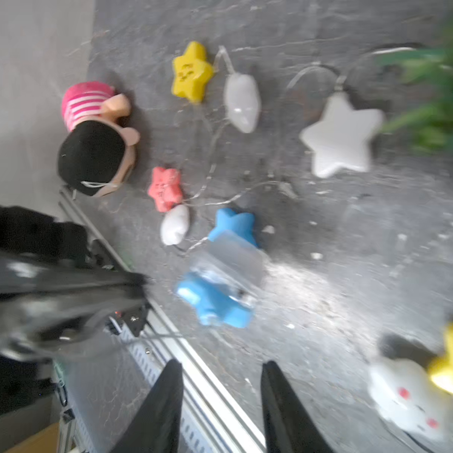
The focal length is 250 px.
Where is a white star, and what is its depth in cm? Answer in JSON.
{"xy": [337, 137], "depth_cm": 19.5}
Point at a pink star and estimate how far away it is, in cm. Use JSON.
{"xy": [166, 192], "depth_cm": 33.4}
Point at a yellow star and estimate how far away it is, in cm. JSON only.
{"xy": [193, 71], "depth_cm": 28.6}
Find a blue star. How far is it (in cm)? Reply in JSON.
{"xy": [234, 222], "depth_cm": 26.4}
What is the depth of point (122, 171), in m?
0.359
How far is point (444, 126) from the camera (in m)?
0.165
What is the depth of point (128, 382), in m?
0.459
